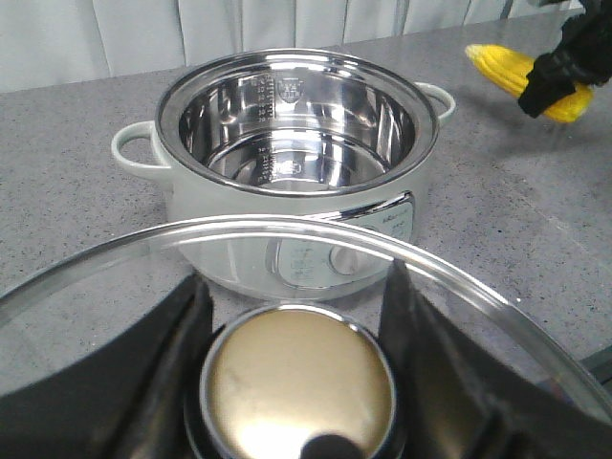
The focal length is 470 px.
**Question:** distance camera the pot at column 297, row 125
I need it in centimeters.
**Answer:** 50.7

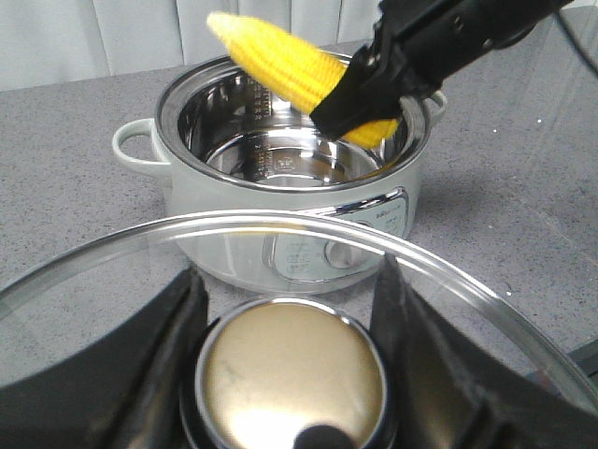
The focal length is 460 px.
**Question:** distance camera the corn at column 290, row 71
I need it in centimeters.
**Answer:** 36.7

